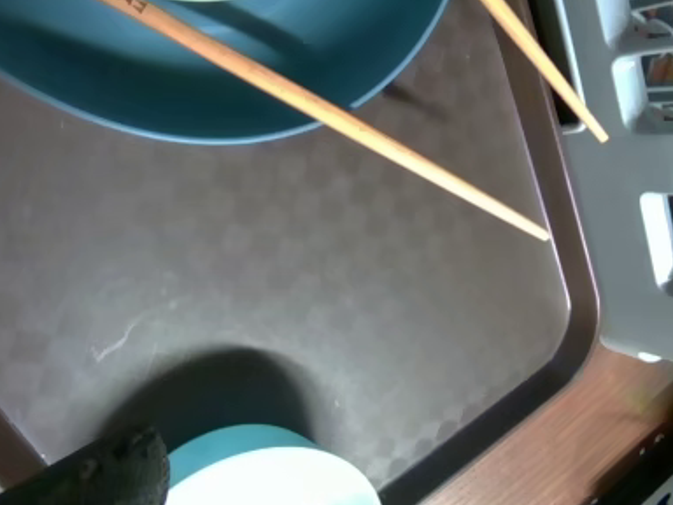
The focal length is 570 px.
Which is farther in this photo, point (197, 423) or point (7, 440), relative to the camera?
point (197, 423)

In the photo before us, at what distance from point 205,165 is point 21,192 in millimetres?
67

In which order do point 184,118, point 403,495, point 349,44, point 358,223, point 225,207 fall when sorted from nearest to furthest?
1. point 184,118
2. point 349,44
3. point 225,207
4. point 358,223
5. point 403,495

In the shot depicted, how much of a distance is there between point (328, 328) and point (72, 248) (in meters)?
0.117

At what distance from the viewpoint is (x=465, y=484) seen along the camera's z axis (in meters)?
0.346

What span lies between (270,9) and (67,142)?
96 mm

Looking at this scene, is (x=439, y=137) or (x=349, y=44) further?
(x=439, y=137)

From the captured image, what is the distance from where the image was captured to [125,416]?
25.8cm

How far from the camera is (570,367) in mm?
343

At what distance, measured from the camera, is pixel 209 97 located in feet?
0.740

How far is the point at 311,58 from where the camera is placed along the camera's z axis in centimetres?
24.1

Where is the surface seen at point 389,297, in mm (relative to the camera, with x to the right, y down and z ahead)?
(28, 23, 296)

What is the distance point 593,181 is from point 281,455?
0.212 m

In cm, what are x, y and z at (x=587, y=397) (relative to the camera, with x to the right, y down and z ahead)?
(17.3, 10.0, 37.3)

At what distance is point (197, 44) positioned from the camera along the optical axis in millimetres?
197

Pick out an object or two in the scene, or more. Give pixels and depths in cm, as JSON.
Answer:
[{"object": "brown serving tray", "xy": [205, 283], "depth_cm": 26.0}, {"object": "blue plate", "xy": [232, 99], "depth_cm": 22.5}, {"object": "chopsticks", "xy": [328, 121], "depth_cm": 20.5}]

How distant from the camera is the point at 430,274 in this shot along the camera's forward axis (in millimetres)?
303

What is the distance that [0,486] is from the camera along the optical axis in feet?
0.762
